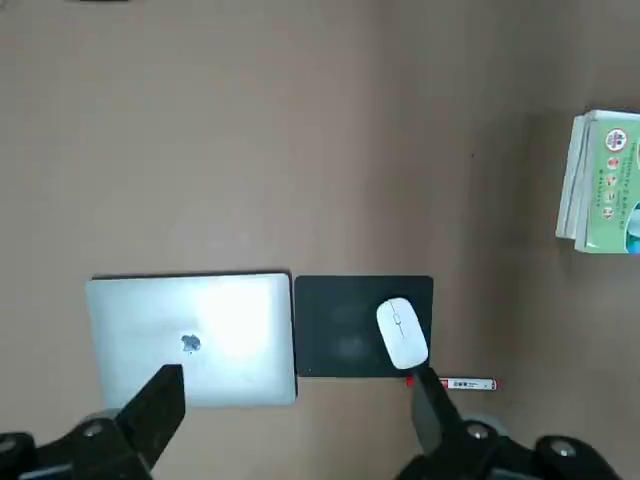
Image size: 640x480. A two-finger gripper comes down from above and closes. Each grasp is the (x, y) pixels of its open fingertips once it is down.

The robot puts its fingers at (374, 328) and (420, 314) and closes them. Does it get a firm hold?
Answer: Yes

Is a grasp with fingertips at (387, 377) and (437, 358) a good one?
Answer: No

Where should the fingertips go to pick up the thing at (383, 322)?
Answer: [[376, 339], [424, 321]]

